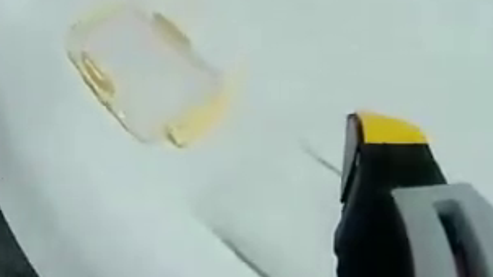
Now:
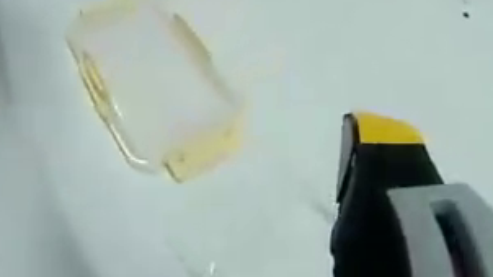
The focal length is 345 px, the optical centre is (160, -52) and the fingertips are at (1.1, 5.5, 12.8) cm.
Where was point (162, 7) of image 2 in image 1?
[142, 10]
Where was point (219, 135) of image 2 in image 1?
[209, 106]
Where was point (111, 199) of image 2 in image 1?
[124, 170]
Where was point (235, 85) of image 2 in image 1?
[217, 64]
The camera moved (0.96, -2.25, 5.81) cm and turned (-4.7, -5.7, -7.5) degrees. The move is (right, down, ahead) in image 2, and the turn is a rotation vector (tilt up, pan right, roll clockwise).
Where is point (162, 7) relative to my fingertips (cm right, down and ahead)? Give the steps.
Match in image 1: (142, 10)
Lens distortion: small
Without the rotation = (142, 10) rotated by (4.7, 5.7, 7.5) degrees = (170, -19)
Parallax in y = -19 − 7 = -26 px
Pixels from centre = -19 − (-52) = 33 px
Depth = (focal length × move down − pixels from centre × move ahead) ÷ parallax = (345 × (-2.25) − 33 × 5.81) ÷ (-26) = (-776.25 − 191.73) ÷ (-26) = -967.98 ÷ (-26) = 37.2 cm
Right of the camera = (x − centre x) × depth ÷ focal length = (162 − 160) × 37.2 ÷ 345 = 0.2 cm
Down from the camera = (y − centre y) × depth ÷ focal length = (7 − (-52)) × 37.2 ÷ 345 = 6.4 cm
From the fingertips = (right, down, depth) − fingertips = (0.2, 6.4, 37.2) − (1.1, 5.5, 12.8) = (-0.9, 0.9, 24.4) cm
Between the fingers? no
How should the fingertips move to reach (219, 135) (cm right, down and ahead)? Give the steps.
Match in image 1: (209, 106)
Lens distortion: too large to triangulate
Depth by eye ≈ 24.9 cm
Right of the camera ≈ 4.9 cm
Down from the camera ≈ 15.4 cm
From the fingertips = (right, down, depth) − fingertips = (4.9, 15.4, 24.9) − (1.1, 5.5, 12.8) = (3.8, 9.9, 12.1) cm
Between the fingers? no
